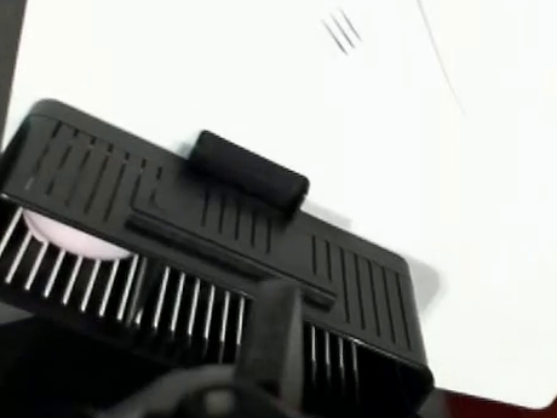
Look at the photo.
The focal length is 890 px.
**Question:** Could you work out the distance between the point at (515, 349) and the point at (283, 336), in centimetres? Round it. Answer in a sentence.
**Answer:** A string stretched from the point at (515, 349) to the point at (283, 336) would measure 56 centimeters.

**Question:** How much farther off is the point at (515, 349) than the point at (283, 336), in centimetres? Round it. Answer in a sentence.
**Answer:** Relative to the camera, the point at (515, 349) is deeper than the point at (283, 336) by 52 centimeters.

**Question:** 30 centimeters — is the point at (476, 141) closer than that to the camera? (yes/no)
**Answer:** No

**Question:** Is the point at (309, 86) nearer the camera than the point at (4, 344) is? (yes/no)
**Answer:** Yes

**Question:** Compute the norm of the vector from the point at (4, 344) to the point at (523, 121). Use centimetres. Round it. Answer in a sentence.
**Answer:** The point at (4, 344) and the point at (523, 121) are 111 centimeters apart.

**Question:** What's the camera depth reading for the point at (208, 200), in centimetres? Round it. Answer in a sentence.
**Answer:** The picture puts the point at (208, 200) at a depth of 53 centimeters.

**Question:** I'd like the distance from the camera to the point at (523, 121). Use centimetres. Round it. Answer in a sentence.
**Answer:** Measured from the camera, the point at (523, 121) is 55 centimeters away.

**Question:** What's the straight distance from the point at (476, 141) over to the point at (208, 200), in centimetres? Round it. Answer in a sentence.
**Answer:** As the crow flies, the point at (476, 141) to the point at (208, 200) is 17 centimeters.

